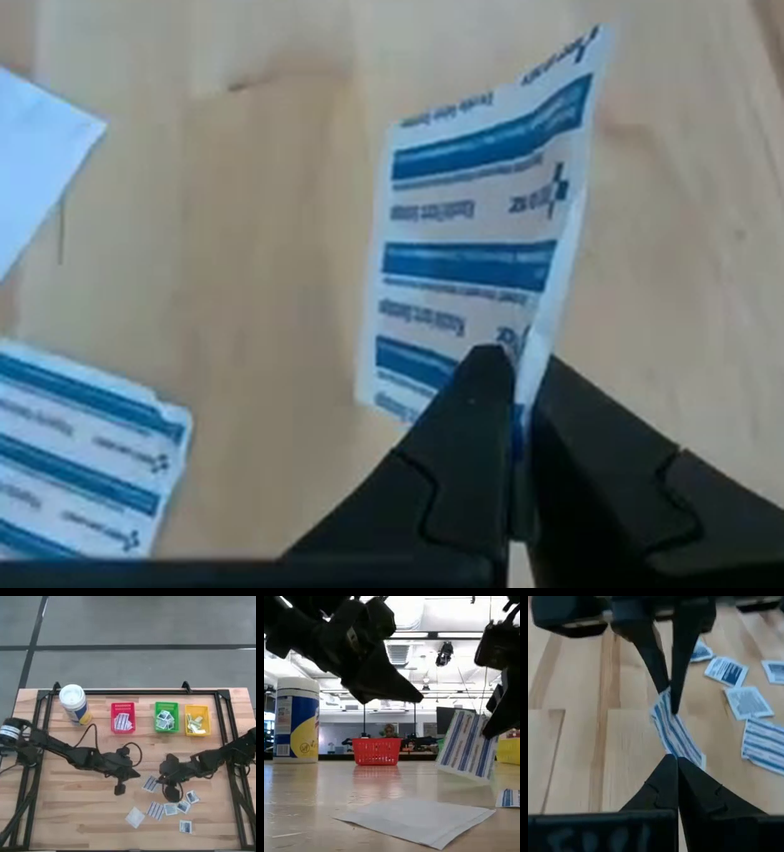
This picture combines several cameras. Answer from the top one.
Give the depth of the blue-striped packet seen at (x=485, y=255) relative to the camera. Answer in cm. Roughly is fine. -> 12 cm
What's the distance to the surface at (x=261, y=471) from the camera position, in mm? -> 169 mm
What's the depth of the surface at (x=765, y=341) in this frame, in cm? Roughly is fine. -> 15 cm
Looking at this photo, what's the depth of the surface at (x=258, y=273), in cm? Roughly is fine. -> 18 cm
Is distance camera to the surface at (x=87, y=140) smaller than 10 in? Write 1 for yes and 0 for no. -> 1
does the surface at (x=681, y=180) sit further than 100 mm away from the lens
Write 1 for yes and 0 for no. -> 1
